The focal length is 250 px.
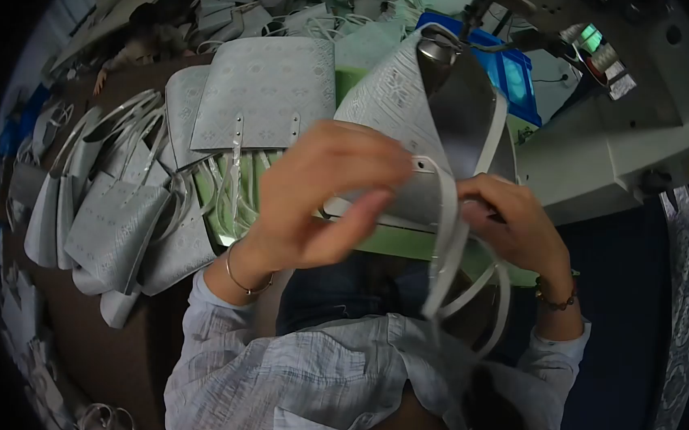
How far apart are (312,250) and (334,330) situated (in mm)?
159

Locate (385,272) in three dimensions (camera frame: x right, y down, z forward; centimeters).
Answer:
(11.2, 16.0, 66.8)

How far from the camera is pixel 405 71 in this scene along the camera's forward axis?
0.19 meters

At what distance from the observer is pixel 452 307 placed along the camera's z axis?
28.7cm

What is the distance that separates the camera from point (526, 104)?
0.71m

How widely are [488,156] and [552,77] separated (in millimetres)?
1288

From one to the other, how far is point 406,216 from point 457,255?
177 mm

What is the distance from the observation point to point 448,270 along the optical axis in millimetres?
232

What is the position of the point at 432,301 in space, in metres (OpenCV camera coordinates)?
(0.092, 0.093, 0.242)

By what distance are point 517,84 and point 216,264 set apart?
3.708 feet

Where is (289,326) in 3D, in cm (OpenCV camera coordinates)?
(-12.1, 23.3, 48.2)

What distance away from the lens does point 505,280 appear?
10.21 inches

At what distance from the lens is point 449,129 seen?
15.09 inches

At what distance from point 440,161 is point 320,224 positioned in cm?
13.5

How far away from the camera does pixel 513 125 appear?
66.6 cm

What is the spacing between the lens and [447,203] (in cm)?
20.7

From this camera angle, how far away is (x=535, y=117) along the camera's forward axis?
0.70 metres
